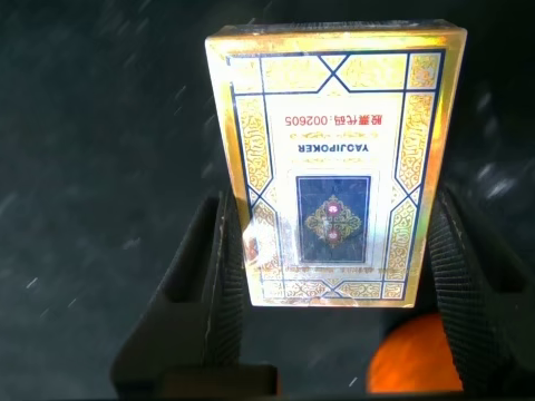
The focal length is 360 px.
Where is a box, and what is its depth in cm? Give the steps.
Position in the image: (334, 167)
Opposite edges: (227, 164), (440, 164)
Span in the image = 440 - 227 = 213 px
True span ≈ 6.1 cm
Distance = focal length × true span / span in the image = 360 × 6.1 / 213 = 10.3 cm
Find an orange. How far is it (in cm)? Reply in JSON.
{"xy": [414, 355], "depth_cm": 14.0}
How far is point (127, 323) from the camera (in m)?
0.194
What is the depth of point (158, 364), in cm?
6.9
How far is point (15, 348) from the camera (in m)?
0.221
